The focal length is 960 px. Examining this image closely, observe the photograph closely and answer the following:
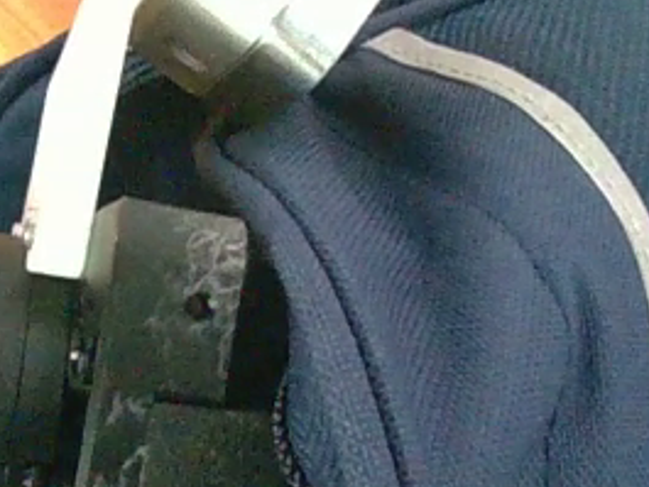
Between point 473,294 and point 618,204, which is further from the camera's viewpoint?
point 618,204

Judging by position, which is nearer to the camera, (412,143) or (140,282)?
(140,282)

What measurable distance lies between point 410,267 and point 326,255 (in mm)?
14

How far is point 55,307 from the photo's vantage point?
0.124 metres

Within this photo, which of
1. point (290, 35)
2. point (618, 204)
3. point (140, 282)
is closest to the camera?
point (140, 282)

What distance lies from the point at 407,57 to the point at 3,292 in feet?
0.270

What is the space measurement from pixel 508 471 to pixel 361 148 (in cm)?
5.3

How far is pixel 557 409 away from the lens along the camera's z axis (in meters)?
0.133

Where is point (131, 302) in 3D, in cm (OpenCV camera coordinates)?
(-2.0, 0.6, 10.3)

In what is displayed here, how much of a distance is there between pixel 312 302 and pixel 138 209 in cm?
2.1

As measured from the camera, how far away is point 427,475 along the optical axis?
0.304 ft

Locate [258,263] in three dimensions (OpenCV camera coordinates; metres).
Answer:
(-0.007, 0.002, 0.108)

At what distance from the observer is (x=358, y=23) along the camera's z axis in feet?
0.445

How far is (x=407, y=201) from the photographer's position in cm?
12.9

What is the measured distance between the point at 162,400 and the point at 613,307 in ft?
0.250

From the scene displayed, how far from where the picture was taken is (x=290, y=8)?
0.435 ft

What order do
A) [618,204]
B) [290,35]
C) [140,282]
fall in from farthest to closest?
[618,204] > [290,35] > [140,282]

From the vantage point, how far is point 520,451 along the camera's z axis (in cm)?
11.6

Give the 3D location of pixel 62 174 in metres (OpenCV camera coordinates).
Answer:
(-0.033, -0.009, 0.125)

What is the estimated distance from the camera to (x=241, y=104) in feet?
0.459

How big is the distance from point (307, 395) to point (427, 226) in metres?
0.038

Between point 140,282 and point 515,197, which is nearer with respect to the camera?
point 140,282

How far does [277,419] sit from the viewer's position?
0.338 ft
